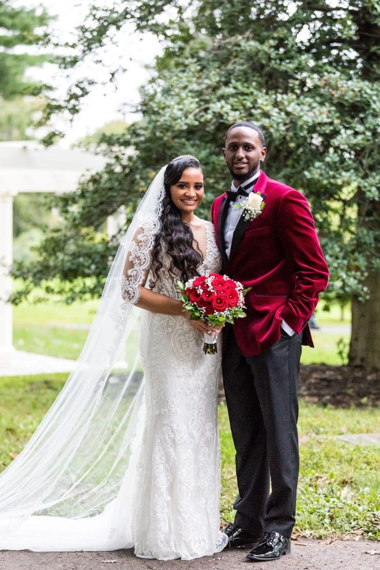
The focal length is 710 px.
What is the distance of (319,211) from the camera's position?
24.9 ft

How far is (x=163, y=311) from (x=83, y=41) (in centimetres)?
440

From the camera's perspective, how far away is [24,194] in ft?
98.2

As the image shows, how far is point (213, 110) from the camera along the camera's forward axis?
6.54 metres

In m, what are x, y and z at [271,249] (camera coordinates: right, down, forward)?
(0.44, -0.19, 3.79)

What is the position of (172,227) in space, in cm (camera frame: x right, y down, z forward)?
(-10, -31, 385)

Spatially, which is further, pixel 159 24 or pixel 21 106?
pixel 21 106

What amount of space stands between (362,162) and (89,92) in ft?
9.77

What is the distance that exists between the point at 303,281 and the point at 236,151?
781 mm

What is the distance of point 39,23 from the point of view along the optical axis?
13289 mm

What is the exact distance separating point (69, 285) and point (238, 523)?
5.77 meters

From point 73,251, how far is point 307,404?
3.21 meters

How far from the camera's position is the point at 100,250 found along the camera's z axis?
7.91 meters

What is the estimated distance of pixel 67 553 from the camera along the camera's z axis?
3.92 m

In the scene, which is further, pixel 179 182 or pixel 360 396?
pixel 360 396

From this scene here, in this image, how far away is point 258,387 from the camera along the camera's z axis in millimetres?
3770

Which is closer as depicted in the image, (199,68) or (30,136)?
(199,68)

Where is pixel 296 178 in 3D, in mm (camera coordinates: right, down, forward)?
(1119, -1116, 7473)

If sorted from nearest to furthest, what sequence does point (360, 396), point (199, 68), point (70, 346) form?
1. point (199, 68)
2. point (360, 396)
3. point (70, 346)

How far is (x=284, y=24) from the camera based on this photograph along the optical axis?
7184 mm

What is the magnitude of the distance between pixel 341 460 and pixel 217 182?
10.4ft

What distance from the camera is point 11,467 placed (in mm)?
4289

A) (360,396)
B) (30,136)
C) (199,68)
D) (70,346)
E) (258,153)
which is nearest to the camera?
(258,153)
